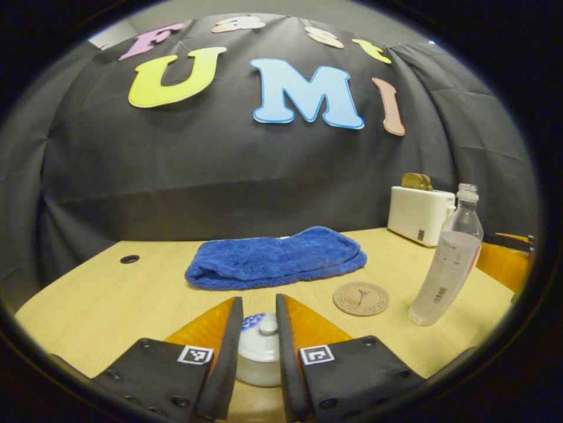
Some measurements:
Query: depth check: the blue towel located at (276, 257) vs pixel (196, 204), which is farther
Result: Pixel (196, 204) sits farther back.
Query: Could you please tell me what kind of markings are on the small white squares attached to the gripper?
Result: The white squares carry black, blocky marker patterns.
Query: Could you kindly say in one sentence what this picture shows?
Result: The picture shows a robot-style gripper over a wooden tabletop with several household items, in front of a black curtain with colourful letters on it.
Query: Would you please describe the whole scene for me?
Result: A gripper with two orange and black fingers reaches over a light wooden table, with a white lidded container between the fingers. On the table are a folded blue towel, a round coaster, a clear bottle and a white toaster with bread in it. Behind the table hangs a black curtain decorated with colourful letters.
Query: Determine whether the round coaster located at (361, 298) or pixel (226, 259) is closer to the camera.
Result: Going with the round coaster located at (361, 298).
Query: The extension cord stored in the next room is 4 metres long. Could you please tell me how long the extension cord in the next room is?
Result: The extension cord in the next room is 4 metres long.
